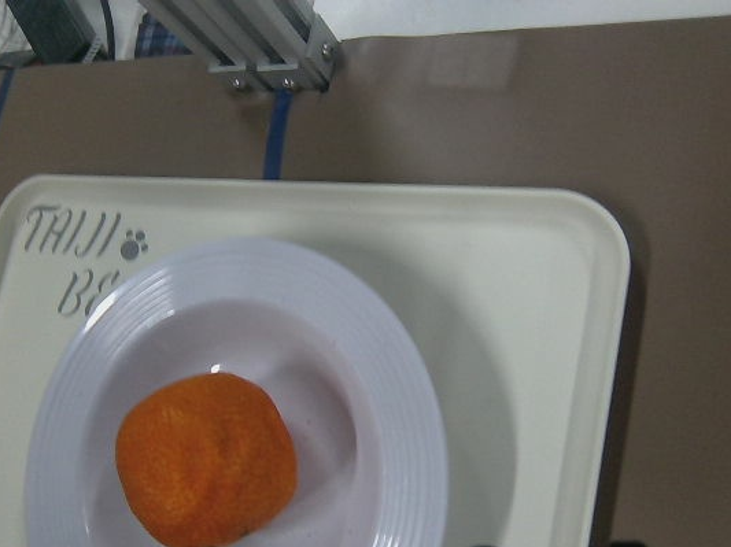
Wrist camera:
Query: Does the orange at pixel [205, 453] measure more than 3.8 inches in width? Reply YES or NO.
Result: NO
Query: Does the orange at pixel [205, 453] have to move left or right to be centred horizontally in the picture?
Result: right
